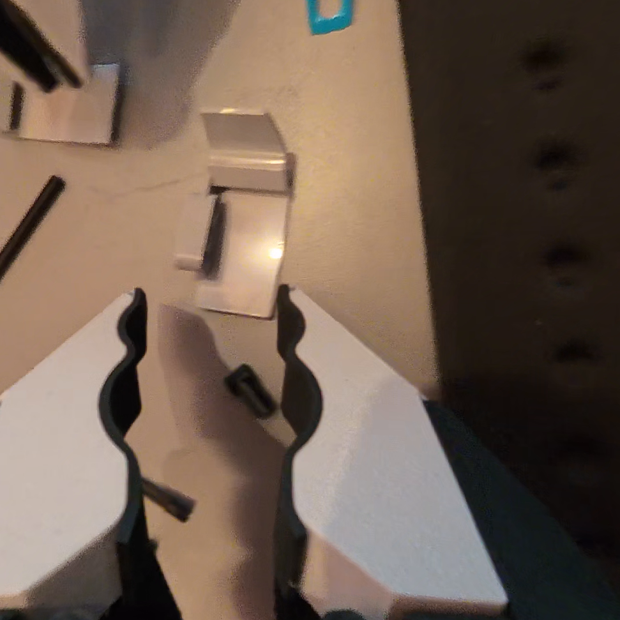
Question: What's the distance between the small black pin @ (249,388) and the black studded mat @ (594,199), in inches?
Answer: approximately 4 inches

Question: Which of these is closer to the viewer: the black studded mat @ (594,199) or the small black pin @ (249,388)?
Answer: the black studded mat

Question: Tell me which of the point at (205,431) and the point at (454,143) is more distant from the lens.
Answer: the point at (205,431)

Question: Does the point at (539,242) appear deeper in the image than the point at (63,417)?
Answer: yes

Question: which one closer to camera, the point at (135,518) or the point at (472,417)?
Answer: the point at (135,518)

